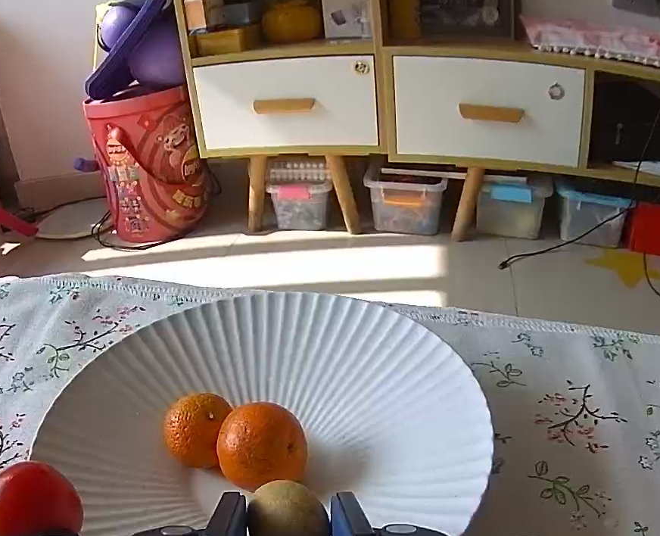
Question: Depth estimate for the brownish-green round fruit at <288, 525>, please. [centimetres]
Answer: About 11.8 cm.

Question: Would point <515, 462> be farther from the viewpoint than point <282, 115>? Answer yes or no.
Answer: No

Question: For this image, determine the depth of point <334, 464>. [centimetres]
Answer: It's roughly 25.1 cm from the lens.

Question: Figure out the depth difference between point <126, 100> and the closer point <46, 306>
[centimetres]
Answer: By about 72.4 cm.

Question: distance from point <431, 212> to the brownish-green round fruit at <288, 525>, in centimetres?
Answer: roughly 108.5 cm

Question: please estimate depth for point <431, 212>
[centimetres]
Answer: It's 116.6 cm away.

